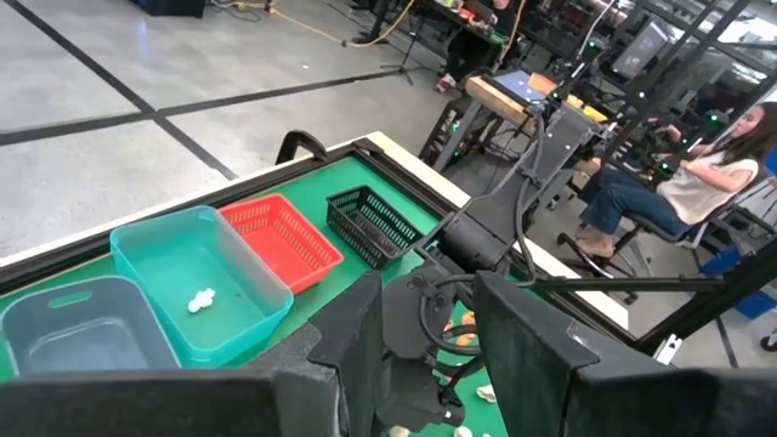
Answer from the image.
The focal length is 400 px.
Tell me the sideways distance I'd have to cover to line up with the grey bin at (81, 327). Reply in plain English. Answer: To line the gripper up with the grey bin, it needs to move 12.9 inches to the left.
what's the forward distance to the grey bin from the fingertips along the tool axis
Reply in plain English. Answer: The along-axis distance from the fingertips to the grey bin works out to 9.4 inches.
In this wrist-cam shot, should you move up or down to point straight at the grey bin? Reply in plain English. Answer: To be aimed dead at the grey bin, I should move in my camera view down.
